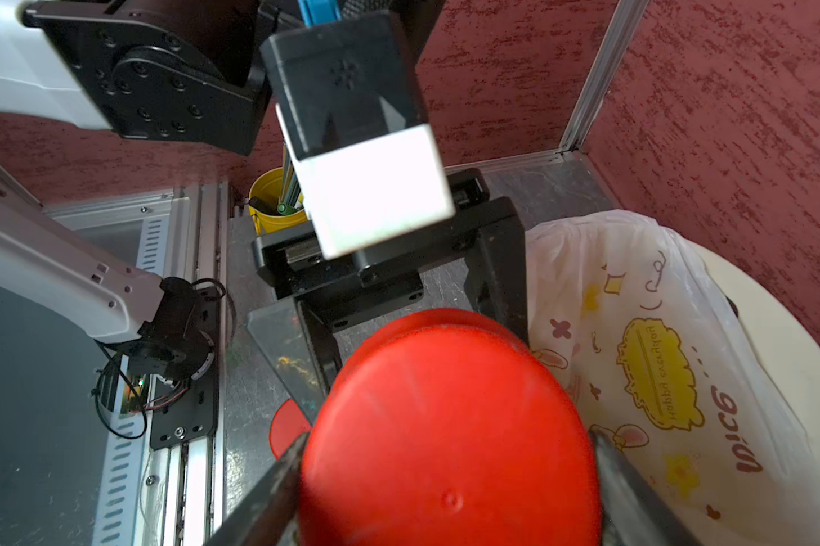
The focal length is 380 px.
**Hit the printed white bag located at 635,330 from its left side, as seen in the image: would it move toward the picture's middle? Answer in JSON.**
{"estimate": "no"}

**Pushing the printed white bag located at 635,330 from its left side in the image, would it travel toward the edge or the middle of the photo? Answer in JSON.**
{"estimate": "the edge"}

